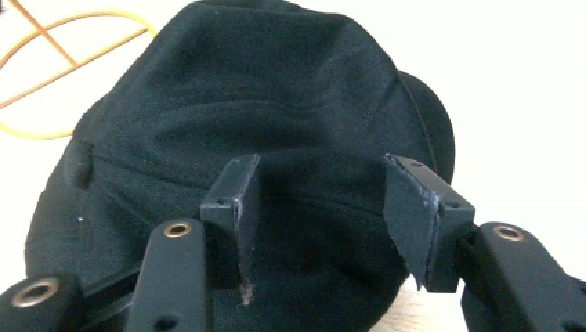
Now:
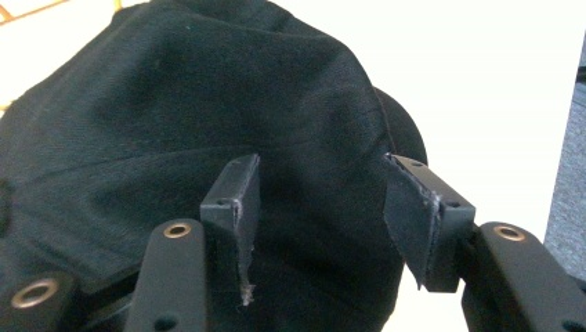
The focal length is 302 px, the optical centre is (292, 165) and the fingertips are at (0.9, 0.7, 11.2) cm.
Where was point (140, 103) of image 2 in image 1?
[184, 72]
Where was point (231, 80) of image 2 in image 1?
[255, 53]
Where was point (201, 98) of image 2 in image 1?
[232, 70]
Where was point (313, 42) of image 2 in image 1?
[321, 16]
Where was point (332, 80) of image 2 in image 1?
[342, 47]
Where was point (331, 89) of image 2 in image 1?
[342, 55]
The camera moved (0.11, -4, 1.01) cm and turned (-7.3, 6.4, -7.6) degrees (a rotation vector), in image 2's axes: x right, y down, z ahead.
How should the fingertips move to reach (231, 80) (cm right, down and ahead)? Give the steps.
Same point in image 1: (255, 53)
Lens distortion: small
Corrected for the turn = (255, 53) rotated by (7.3, -6.4, 7.6) degrees = (236, -2)
Shift in y = -2 - 80 = -82 px
Pixels from centre = -2 - 165 = -167 px
Depth = (focal length * move down - pixels from centre * move ahead) / shift = (302 * (-4) - (-167) * 1.01) / (-82) = (-1208 - (-168.67)) / (-82) = -1039.33 / (-82) = 12.7 cm
Right of the camera = (x - centre x) * depth / focal length = (231 - 292) * 12.7 / 302 = -2.6 cm
Down from the camera = (y - centre y) * depth / focal length = (80 - 165) * 12.7 / 302 = -3.6 cm
From the fingertips = (right, down, depth) - fingertips = (-2.6, -3.6, 12.7) - (0.9, 0.7, 11.2) = (-3.5, -4.3, 1.5) cm
If I closed now, would that point be between the fingertips? no
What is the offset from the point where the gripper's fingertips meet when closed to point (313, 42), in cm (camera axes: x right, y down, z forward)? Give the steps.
Same point in image 1: (321, 16)
Lens distortion: small
Corrected for the turn = (321, 16) rotated by (7.3, -6.4, 7.6) degrees = (312, -30)
Shift in y = -30 - 42 = -72 px
Pixels from centre = -30 - 165 = -195 px
Depth = (focal length * move down - pixels from centre * move ahead) / shift = (302 * (-4) - (-195) * 1.01) / (-72) = (-1208 - (-196.95)) / (-72) = -1011.05 / (-72) = 14.0 cm
Right of the camera = (x - centre x) * depth / focal length = (313 - 292) * 14.0 / 302 = 1.0 cm
Down from the camera = (y - centre y) * depth / focal length = (42 - 165) * 14.0 / 302 = -5.7 cm
From the fingertips = (right, down, depth) - fingertips = (1.0, -5.7, 14.0) - (0.9, 0.7, 11.2) = (0.1, -6.4, 2.8) cm
If I closed now, would that point be between the fingertips? no
